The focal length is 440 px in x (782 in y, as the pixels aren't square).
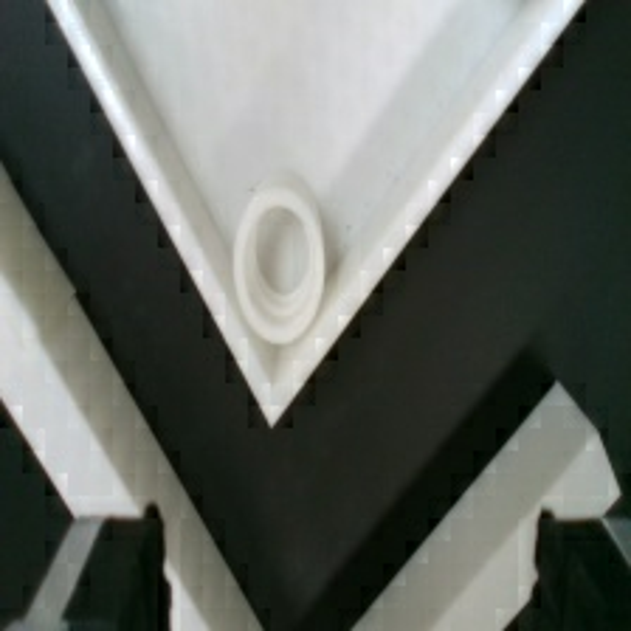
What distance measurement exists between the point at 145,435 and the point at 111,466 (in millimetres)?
22

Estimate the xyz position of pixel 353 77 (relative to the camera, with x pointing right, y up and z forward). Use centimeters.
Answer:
(1.3, 5.1, 17.4)

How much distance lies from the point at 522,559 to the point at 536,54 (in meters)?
0.112

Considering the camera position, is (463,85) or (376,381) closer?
(463,85)

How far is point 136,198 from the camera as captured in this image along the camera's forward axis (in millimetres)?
181

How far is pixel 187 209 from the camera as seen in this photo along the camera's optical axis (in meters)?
0.162

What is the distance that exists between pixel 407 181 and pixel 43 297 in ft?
0.470

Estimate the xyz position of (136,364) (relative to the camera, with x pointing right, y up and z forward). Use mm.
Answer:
(-79, -13, 192)

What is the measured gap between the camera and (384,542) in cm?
21.1

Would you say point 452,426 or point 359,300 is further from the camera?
point 452,426

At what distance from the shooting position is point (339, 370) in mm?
196

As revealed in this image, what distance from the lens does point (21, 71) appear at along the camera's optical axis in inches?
6.73

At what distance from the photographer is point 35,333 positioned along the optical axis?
0.165 meters

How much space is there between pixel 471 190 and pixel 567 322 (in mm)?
57

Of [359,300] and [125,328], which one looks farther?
[125,328]

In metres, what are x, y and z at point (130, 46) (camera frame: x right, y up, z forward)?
(-0.072, 0.056, 0.170)

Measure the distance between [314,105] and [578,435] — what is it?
13.1cm

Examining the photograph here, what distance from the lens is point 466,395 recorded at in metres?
0.201

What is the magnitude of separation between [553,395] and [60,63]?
0.218 meters

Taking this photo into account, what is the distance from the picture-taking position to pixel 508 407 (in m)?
0.202

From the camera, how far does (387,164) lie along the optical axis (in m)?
0.181
